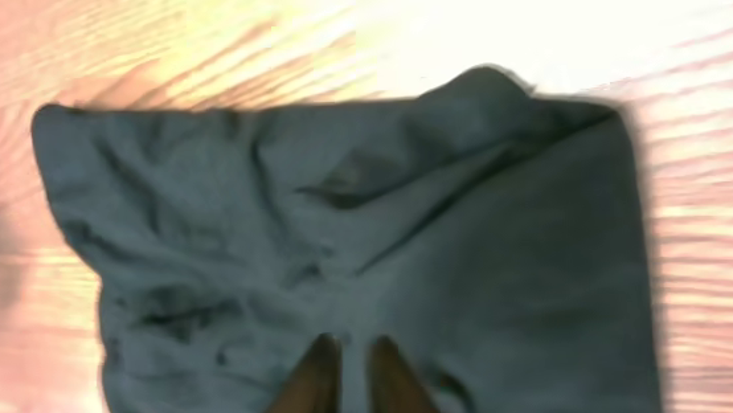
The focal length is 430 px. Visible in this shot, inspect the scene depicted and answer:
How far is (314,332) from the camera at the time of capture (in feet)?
0.800

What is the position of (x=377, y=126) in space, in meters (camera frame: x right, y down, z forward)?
(0.006, -0.041, 0.219)

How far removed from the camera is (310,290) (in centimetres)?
23.6

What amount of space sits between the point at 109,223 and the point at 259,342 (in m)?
0.121

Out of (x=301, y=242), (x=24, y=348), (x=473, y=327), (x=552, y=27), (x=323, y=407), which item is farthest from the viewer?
(x=24, y=348)

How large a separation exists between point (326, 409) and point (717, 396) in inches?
7.95

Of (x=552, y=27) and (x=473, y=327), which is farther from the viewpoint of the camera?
(x=473, y=327)

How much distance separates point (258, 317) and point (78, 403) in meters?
0.263

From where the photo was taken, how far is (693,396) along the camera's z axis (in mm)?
193

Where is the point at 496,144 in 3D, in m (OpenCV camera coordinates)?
(0.059, -0.028, 0.197)

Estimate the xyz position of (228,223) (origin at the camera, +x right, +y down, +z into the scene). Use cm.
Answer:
(-8.1, 1.0, 24.8)

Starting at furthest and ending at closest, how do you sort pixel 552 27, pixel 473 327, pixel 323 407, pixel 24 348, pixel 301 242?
pixel 24 348 > pixel 301 242 > pixel 473 327 > pixel 552 27 > pixel 323 407

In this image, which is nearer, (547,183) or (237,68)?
(547,183)

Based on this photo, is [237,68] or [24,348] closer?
[237,68]

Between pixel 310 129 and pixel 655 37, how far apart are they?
0.158m

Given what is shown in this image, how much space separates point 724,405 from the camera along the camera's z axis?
0.623 ft

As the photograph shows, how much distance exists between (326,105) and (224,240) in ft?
0.330

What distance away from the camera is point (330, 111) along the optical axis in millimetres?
228

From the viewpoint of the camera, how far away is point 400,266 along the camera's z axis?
216 mm

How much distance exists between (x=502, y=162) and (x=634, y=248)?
0.066 m

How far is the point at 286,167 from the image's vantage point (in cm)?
23.0

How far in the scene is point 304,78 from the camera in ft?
0.756

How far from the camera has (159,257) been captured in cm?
27.0
